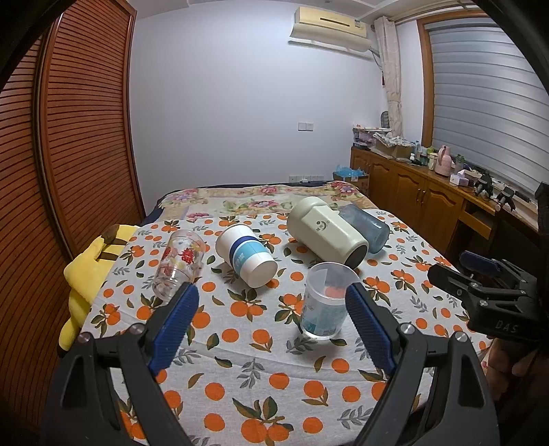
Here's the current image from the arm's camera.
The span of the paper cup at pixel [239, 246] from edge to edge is 0.055 m.
